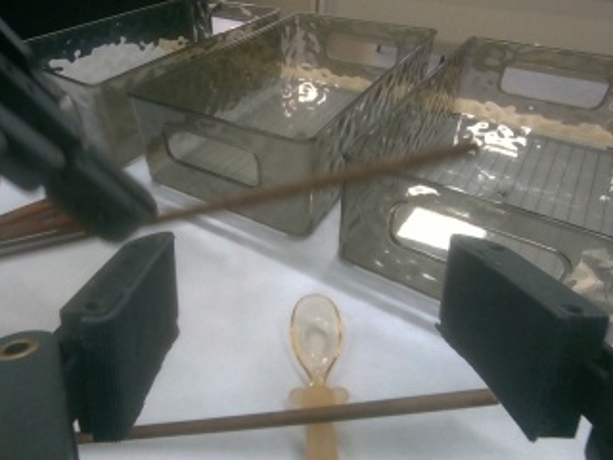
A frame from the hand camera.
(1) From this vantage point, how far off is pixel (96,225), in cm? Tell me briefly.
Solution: The depth of pixel (96,225) is 17.3 cm.
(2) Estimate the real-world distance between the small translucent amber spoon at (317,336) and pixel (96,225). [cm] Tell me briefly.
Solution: Going straight from the small translucent amber spoon at (317,336) to pixel (96,225) covers 12.8 cm.
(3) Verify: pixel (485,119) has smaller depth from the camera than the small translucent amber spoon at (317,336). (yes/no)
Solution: no
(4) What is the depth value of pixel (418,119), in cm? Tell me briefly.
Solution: From where the picture was taken, pixel (418,119) is about 33.3 cm away.
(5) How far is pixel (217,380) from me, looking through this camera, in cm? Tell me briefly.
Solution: The camera sees pixel (217,380) at a depth of 20.8 cm.
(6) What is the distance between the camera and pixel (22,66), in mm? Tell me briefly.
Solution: The camera is separated from pixel (22,66) by 166 mm.
